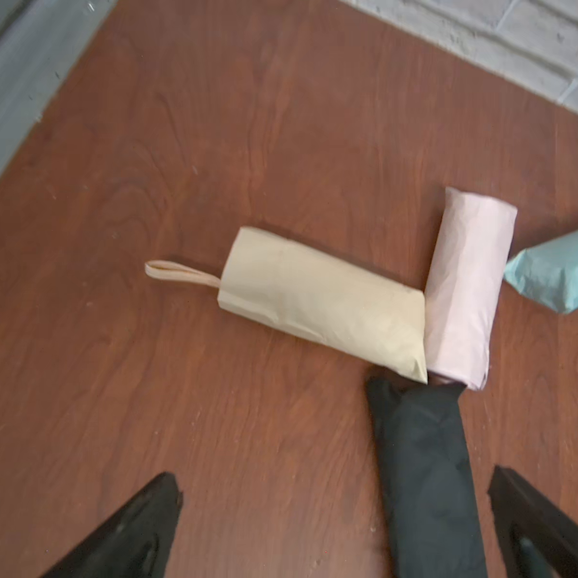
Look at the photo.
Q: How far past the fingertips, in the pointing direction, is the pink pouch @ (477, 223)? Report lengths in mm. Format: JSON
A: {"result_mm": 227}
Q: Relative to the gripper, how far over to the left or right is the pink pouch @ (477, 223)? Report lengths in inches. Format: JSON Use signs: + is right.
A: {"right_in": 5.0}
